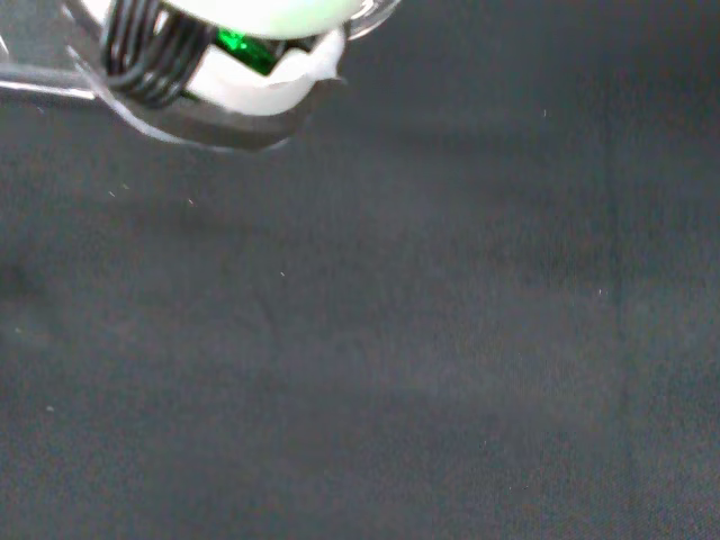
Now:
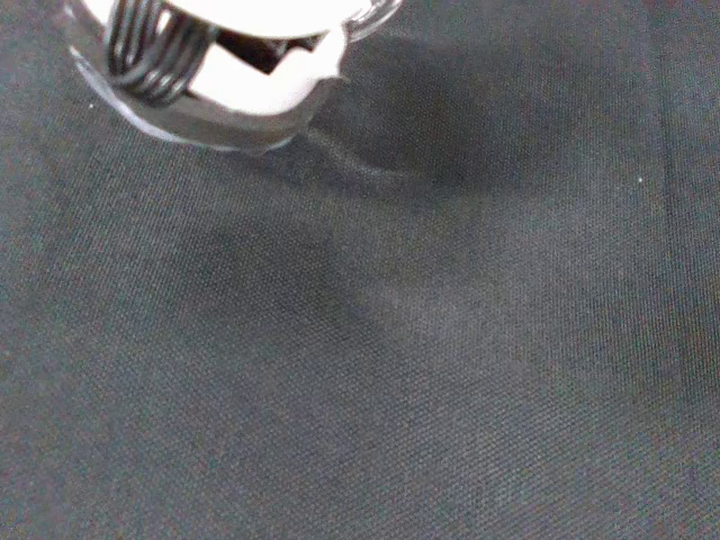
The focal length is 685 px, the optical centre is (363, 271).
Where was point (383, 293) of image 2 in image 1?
[449, 366]
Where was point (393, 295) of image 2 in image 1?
[455, 367]
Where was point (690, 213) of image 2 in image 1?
[635, 307]
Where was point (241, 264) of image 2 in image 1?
[369, 354]
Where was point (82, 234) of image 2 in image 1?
[285, 343]
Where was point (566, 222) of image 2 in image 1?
[557, 318]
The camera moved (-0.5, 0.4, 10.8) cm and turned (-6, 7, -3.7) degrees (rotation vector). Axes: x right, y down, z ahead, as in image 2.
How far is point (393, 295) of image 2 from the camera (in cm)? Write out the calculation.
Same point in image 1: (455, 367)
Lens distortion: small
With the camera's turn undone = (455, 367) rotated by (6, -7, 3.7) degrees = (366, 297)
Shift in x = 366 - 393 = -27 px
Pixels from centre = 366 - 363 = 3 px
Depth = (focal length × move right - pixels from centre × move ahead) / shift = (685 × (-0.5) - 3 × 10.8) / (-27) = (-342.5 - 32.4) / (-27) = -374.9 / (-27) = 13.9 cm
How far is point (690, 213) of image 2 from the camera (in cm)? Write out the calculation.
Same point in image 1: (635, 307)
Lens distortion: small
With the camera's turn undone = (635, 307) rotated by (6, -7, 3.7) degrees = (541, 249)
Shift in x = 541 - 690 = -149 px
Pixels from centre = 541 - 363 = 178 px
Depth = (focal length × move right - pixels from centre × move ahead) / shift = (685 × (-0.5) - 178 × 10.8) / (-149) = (-342.5 - 1922.4) / (-149) = -2264.9 / (-149) = 15.2 cm
